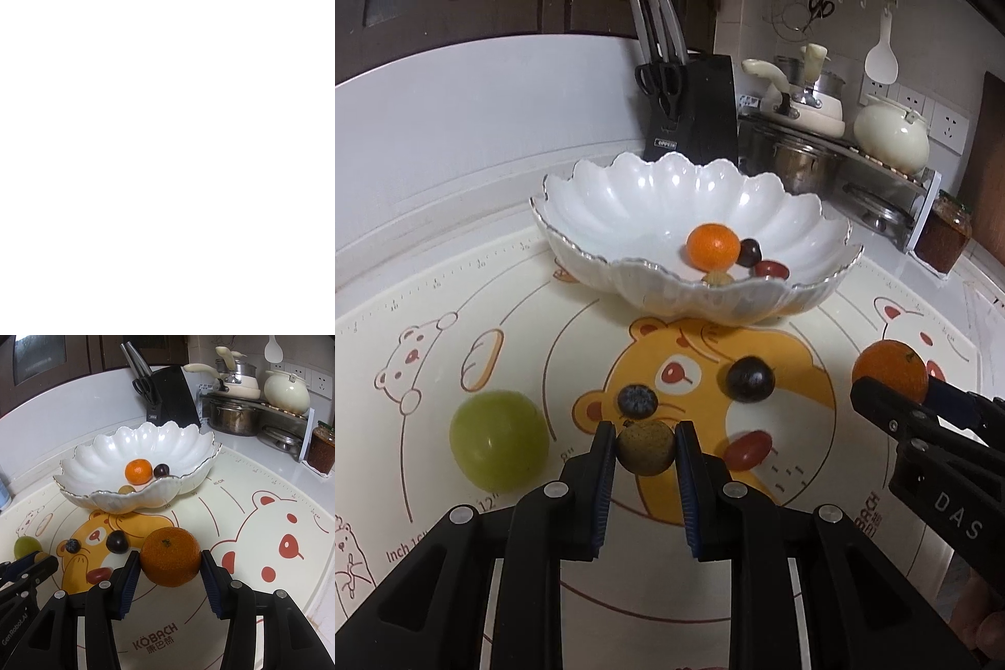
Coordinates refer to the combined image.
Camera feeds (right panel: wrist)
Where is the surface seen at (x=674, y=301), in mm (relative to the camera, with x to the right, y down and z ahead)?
(3, -18, 174)

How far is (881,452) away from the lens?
0.169m

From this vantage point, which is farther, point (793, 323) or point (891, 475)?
point (793, 323)

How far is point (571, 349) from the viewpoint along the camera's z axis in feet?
0.666

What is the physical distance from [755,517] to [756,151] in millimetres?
632

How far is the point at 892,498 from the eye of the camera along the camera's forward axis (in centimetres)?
14.4

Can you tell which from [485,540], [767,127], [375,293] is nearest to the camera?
[485,540]

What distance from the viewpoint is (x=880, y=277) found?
1.141ft

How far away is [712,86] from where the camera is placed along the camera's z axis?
35.0cm

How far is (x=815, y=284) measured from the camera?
0.174 meters

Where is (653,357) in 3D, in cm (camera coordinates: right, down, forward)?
(-1.1, 1.5, 20.6)

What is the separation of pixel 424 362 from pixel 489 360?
0.056m

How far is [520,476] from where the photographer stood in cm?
11.3

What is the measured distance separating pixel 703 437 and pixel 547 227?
152 mm

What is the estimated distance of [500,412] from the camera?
11.6 centimetres

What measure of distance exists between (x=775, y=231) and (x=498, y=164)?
35.8cm

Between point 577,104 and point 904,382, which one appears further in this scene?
point 577,104
